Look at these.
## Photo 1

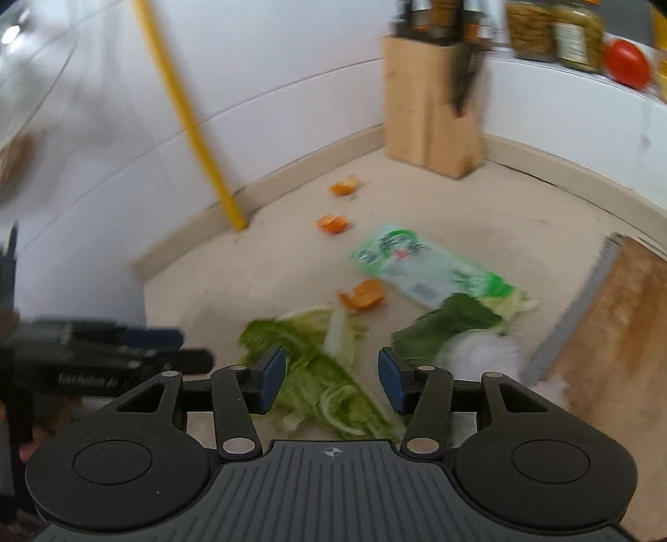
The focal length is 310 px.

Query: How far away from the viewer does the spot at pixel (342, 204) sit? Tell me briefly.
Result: It's roughly 426 mm from the lens.
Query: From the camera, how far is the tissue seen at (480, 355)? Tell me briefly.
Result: Approximately 177 mm.
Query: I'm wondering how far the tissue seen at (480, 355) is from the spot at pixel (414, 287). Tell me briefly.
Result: About 120 mm, straight-line.
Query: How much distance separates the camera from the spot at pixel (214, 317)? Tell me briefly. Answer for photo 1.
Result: Roughly 339 mm.
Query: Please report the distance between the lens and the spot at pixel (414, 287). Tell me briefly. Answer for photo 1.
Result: Close to 288 mm.
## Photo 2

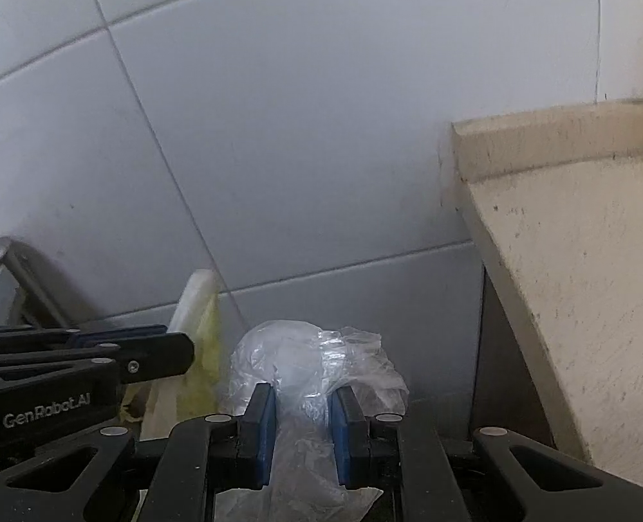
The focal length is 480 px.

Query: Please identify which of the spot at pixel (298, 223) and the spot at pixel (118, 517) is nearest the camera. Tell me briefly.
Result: The spot at pixel (118, 517) is the nearer one.
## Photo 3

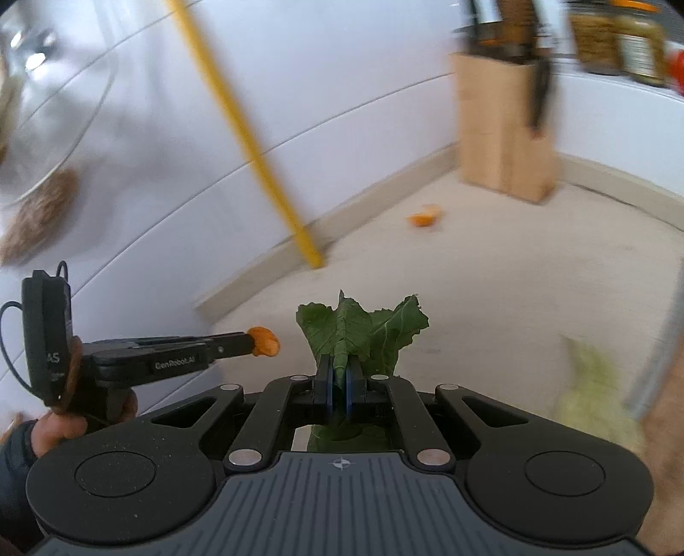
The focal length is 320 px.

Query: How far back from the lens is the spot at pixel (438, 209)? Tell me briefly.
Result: Somewhere near 416 mm.
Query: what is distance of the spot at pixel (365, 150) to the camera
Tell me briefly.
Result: 450 mm.
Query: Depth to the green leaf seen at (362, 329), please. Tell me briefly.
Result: The green leaf seen at (362, 329) sits about 141 mm away.
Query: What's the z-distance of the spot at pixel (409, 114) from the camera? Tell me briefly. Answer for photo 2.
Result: 305 mm, roughly.
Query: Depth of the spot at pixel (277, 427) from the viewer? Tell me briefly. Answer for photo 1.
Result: The depth is 229 mm.
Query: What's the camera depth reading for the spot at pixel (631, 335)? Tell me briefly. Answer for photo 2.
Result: 225 mm, roughly.
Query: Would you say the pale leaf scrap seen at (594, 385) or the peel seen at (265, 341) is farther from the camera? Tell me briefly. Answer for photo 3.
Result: The more distant is the peel.
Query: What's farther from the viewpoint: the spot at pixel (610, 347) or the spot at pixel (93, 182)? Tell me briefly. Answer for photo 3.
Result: It's the spot at pixel (93, 182).
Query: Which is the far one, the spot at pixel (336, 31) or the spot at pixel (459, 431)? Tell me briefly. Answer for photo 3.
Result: The spot at pixel (336, 31) is more distant.
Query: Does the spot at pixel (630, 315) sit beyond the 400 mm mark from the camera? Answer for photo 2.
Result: no
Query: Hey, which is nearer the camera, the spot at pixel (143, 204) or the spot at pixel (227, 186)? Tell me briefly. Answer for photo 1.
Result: That's the spot at pixel (143, 204).
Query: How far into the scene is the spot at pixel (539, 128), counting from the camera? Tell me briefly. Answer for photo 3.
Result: Close to 322 mm.
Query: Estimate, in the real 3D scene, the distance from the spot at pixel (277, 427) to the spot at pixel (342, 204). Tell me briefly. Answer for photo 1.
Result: Roughly 307 mm.
